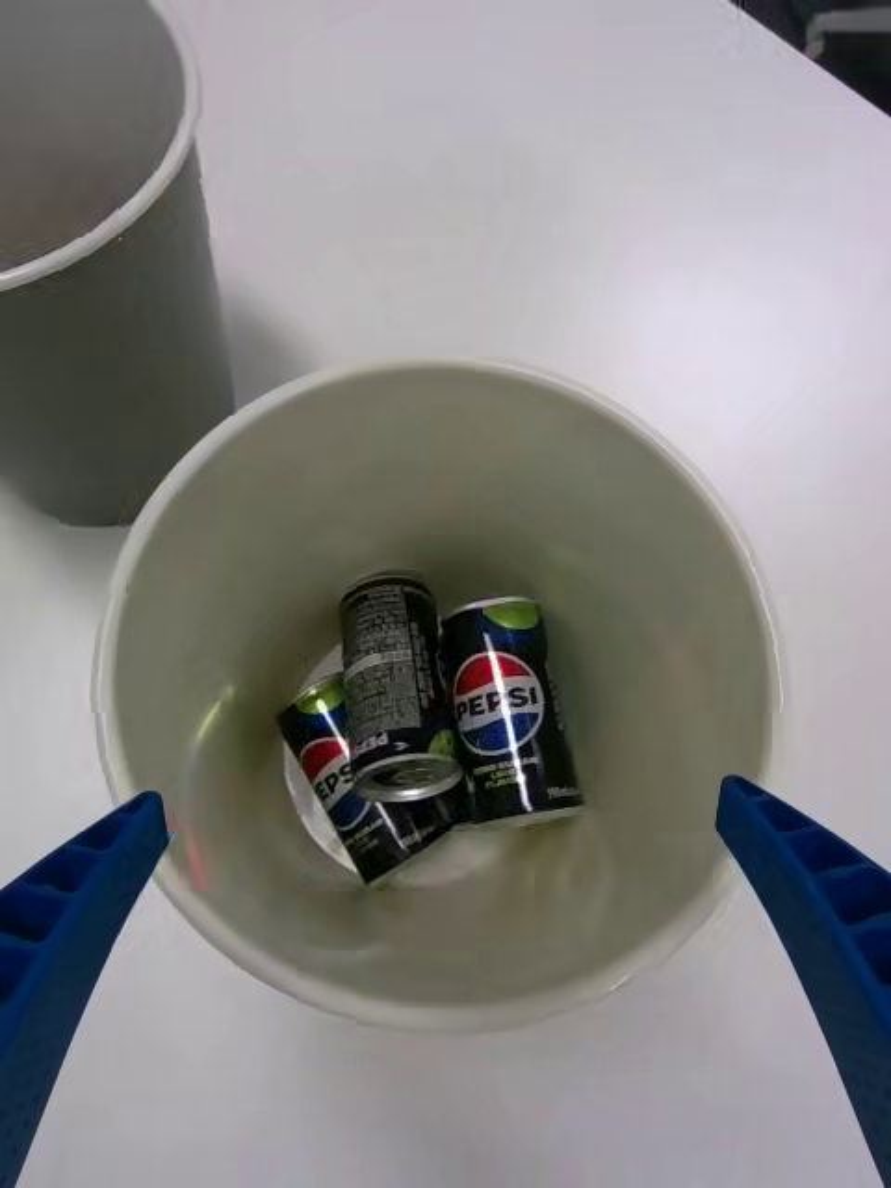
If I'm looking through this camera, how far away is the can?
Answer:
0.337 m
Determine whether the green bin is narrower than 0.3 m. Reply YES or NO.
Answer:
YES
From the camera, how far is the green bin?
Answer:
0.188 m
